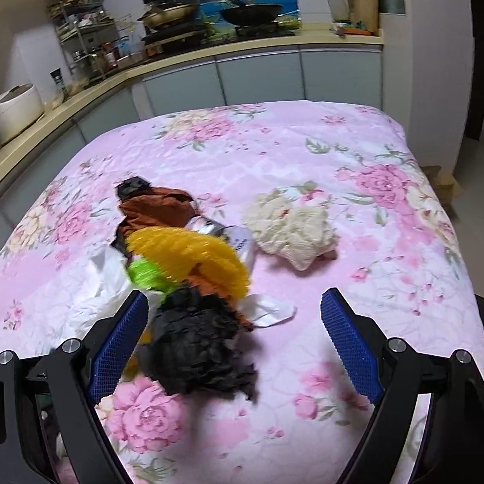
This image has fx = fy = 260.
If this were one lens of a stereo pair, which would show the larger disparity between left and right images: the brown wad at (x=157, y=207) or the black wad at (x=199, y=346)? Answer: The black wad.
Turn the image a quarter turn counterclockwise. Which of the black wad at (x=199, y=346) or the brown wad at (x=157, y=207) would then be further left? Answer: The brown wad.
